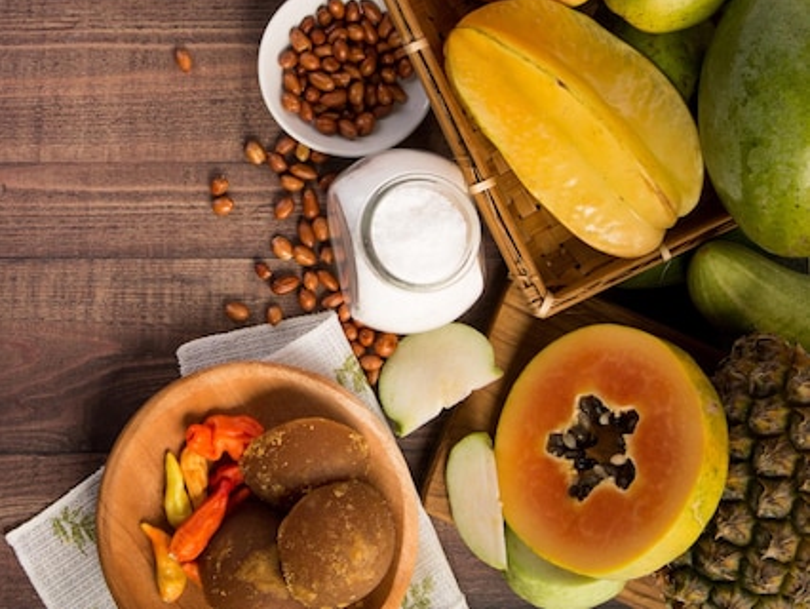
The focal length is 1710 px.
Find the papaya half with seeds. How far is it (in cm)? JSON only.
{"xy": [611, 451], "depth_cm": 85.7}
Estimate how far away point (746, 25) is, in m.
0.779
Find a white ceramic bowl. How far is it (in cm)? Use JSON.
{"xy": [272, 75], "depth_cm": 93.6}
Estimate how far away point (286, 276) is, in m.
0.949
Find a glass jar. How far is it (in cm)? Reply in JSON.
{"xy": [405, 240], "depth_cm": 85.9}
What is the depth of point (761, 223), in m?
0.783
